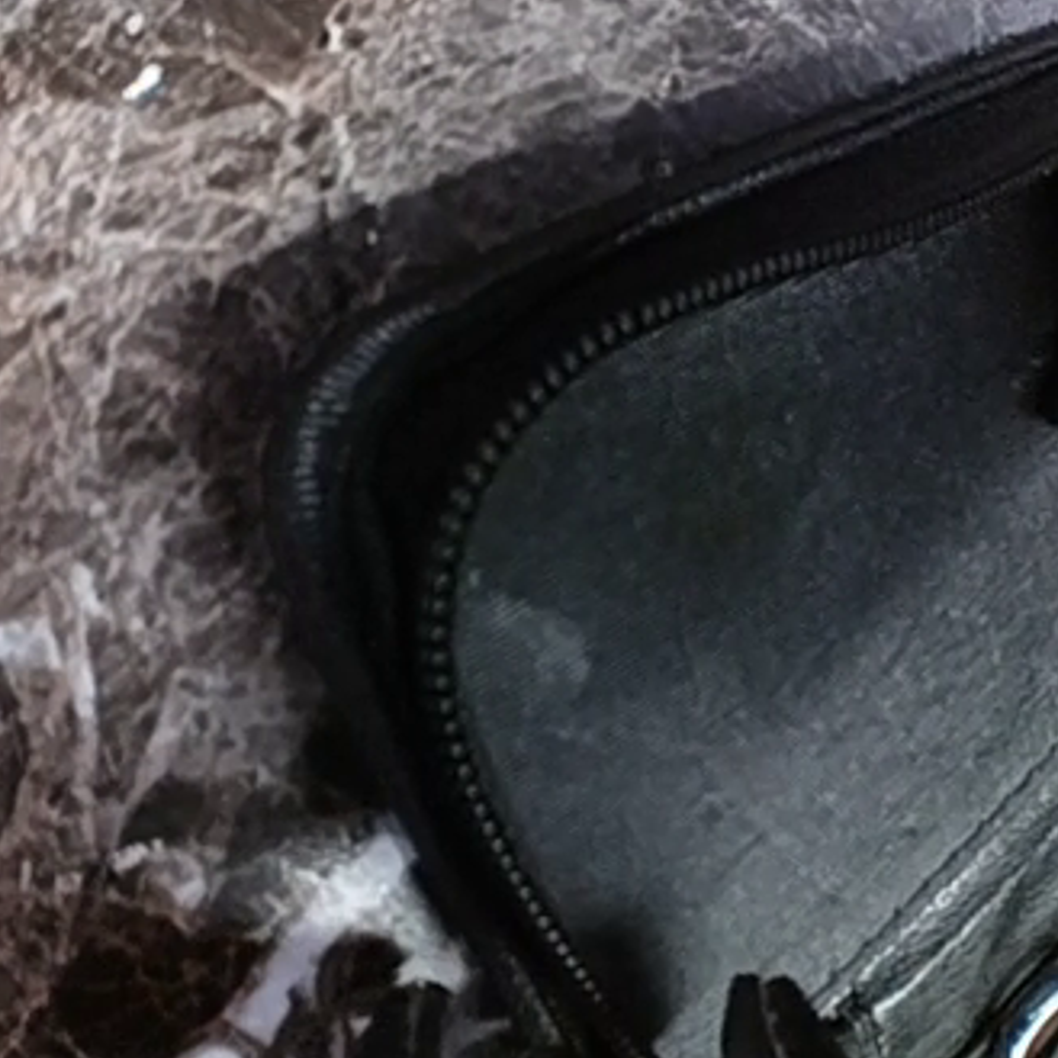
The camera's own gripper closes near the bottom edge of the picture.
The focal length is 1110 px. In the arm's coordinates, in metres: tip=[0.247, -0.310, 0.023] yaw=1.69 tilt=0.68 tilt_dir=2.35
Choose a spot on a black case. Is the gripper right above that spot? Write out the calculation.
Black case: pixel (847, 635)
Where the gripper would land: (581, 1019)
Error right in the image ≈ 0.034 m
Error up in the image ≈ 0.033 m
Image right, in the arm's axes = (cos(yaw), sin(yaw)) = (cos(1.69), sin(1.69)) = (-0.119, 0.993)
Image up, in the arm's axes = (-sin(yaw), cos(yaw)) = (-0.993, -0.119)
Move = error right × image right + error up × image up = 0.034 × (-0.119, 0.993) + 0.033 × (-0.993, -0.119) = (-0.037, 0.030) m
New position = tip + move = (0.247, -0.310) + (-0.037, 0.030) = (0.210, -0.280) m
Length of the move = √((-0.037)² + 0.030²) = 0.048 m
Lined up (within 0.02 m)? 0.048 ≥ 0.02, so no
